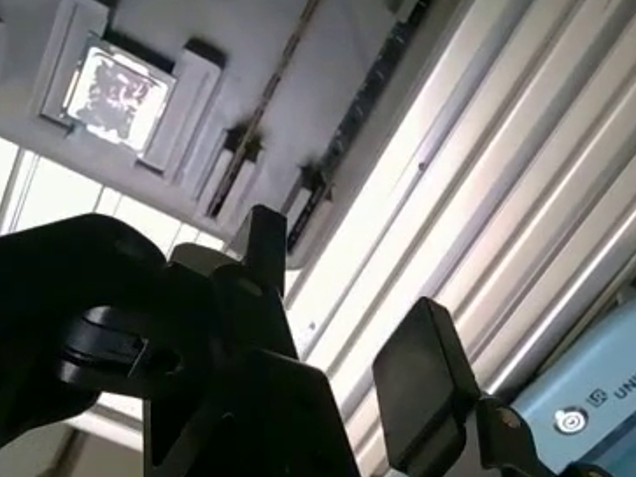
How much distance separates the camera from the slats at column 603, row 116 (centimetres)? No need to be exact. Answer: That's 31 centimetres.
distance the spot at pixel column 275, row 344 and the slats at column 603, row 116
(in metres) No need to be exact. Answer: It's about 0.25 metres.
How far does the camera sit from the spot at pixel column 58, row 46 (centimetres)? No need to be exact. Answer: Maybe 28 centimetres.
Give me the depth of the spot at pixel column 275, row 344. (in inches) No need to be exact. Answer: Approximately 4 inches.
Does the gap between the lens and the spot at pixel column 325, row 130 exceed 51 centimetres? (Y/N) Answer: N.
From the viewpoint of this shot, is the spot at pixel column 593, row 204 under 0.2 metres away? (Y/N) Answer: N.
